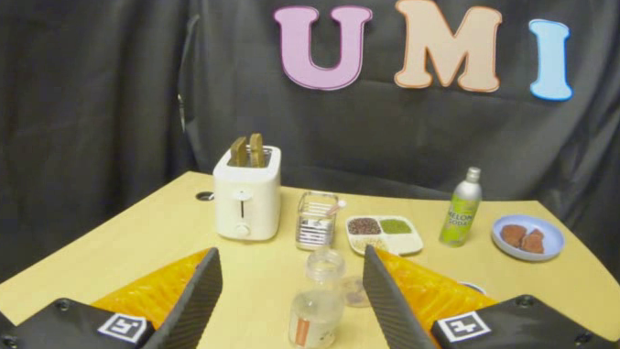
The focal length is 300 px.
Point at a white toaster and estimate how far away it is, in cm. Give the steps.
Location: (244, 184)
Endpoints: (214, 192), (279, 193)
Size in the image = √((279 - 214)² + (193 - 192)²) = 65 px
True size ≈ 12.0 cm
Depth = focal length × true size / size in the image = 300 × 12.0 / 65 = 55.4 cm
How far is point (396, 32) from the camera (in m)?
0.841
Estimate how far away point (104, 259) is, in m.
0.427
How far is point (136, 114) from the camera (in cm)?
79.5
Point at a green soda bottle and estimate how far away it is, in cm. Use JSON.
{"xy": [468, 193], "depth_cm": 51.0}
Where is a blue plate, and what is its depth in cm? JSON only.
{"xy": [529, 257], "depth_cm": 43.1}
